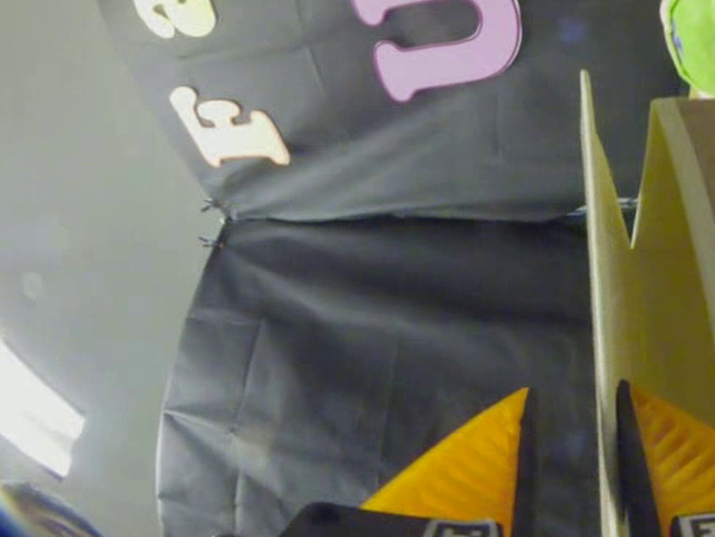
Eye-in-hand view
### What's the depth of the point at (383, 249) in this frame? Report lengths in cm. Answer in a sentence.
From the lens, the point at (383, 249) is about 119 cm away.

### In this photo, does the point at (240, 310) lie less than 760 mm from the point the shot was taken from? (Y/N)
N

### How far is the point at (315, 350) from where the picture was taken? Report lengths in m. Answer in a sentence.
From the lens, the point at (315, 350) is about 1.11 m away.

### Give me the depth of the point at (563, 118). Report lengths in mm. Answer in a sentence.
The point at (563, 118) sits 820 mm from the camera.

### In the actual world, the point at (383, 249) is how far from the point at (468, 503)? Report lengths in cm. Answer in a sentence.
Measured in 3D, the distance from the point at (383, 249) to the point at (468, 503) is 111 cm.

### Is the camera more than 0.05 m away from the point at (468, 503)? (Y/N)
Y

